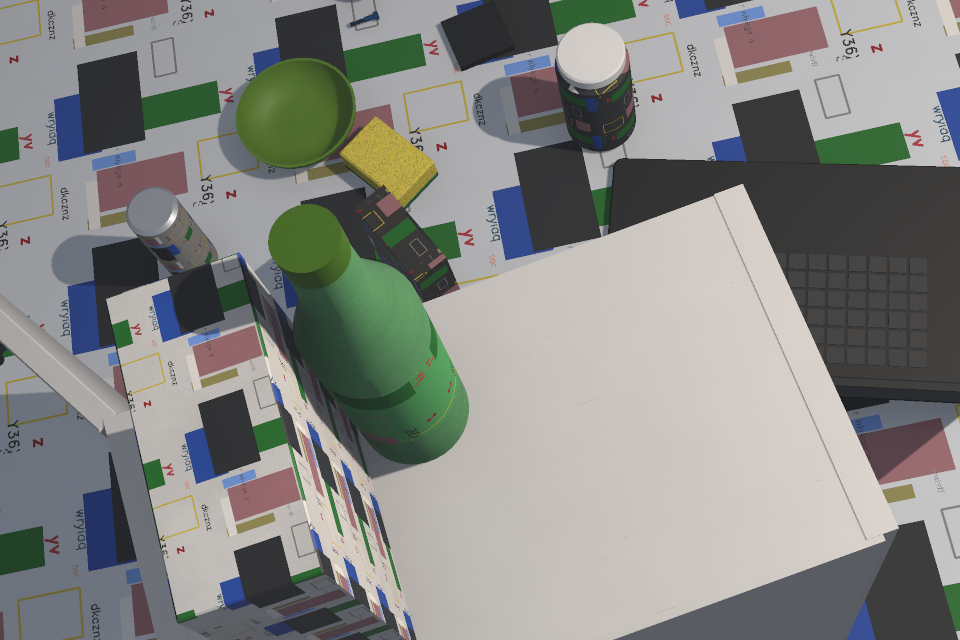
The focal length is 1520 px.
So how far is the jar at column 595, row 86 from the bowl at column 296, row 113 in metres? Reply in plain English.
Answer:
Best guess: 0.36 metres.
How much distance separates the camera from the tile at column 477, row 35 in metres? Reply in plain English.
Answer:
Depth: 1.63 metres.
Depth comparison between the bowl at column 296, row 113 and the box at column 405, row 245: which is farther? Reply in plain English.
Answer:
The farther one is the bowl.
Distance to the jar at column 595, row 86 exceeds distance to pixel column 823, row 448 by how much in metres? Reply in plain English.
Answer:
Around 0.66 metres deeper.
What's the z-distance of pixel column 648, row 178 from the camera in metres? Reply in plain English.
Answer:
It's roughly 1.53 metres from the lens.
